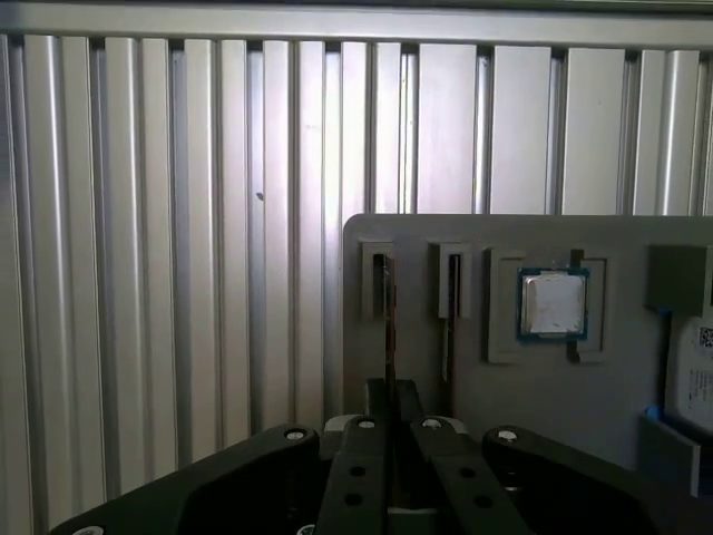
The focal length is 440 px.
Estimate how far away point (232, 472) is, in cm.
9.1
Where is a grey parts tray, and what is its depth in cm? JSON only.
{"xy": [580, 392], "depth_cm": 23.4}
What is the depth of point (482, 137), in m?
0.230
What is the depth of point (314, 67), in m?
0.224
